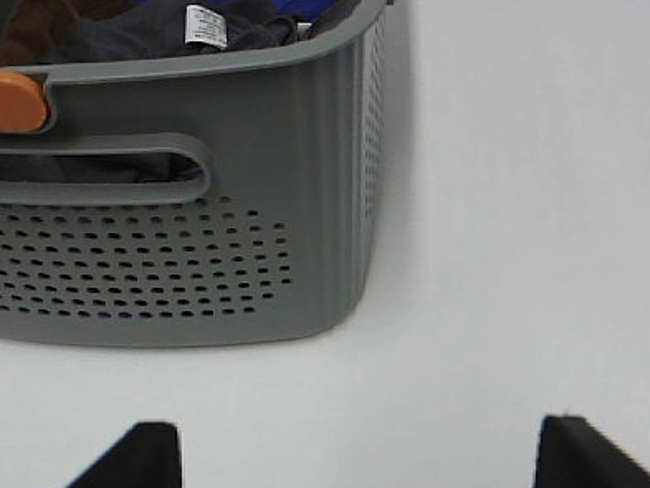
> Point to the grey basket, then give the depth in centimetres. Not visible? Then just say 'not visible'.
x=161, y=200, 33 cm
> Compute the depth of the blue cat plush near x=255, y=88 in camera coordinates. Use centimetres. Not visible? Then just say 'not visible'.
not visible
